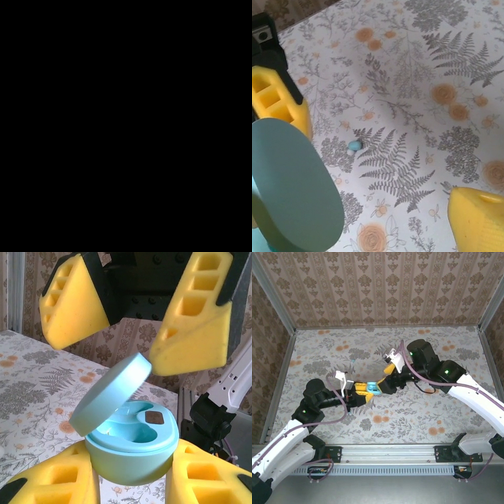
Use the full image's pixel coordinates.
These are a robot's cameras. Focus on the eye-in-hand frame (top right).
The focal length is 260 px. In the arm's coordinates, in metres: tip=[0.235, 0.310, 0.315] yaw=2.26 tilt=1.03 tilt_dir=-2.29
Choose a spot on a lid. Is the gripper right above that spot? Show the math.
Lid: at (287, 192)
Going straight down, the gripper lands at: (409, 248)
Gap right in the image ≈ -0.025 m
Gap up in the image ≈ 0.005 m
Image right, in the arm's axes = (cos(yaw), sin(yaw)) = (cos(2.26), sin(2.26)) = (-0.636, 0.772)
Image up, in the arm's axes = (-sin(yaw), cos(yaw)) = (-0.772, -0.636)
Move = gap right × image right + gap up × image up = -0.025 × (-0.636, 0.772) + 0.005 × (-0.772, -0.636) = (0.012, -0.022) m
Goal = tip + move = (0.235, 0.310) + (0.012, -0.022) = (0.247, 0.288) m
Length of the move = √(0.012² + (-0.022)²) = 0.025 m
Lined up (within 0.02 m)? 0.025 ≥ 0.02, so no
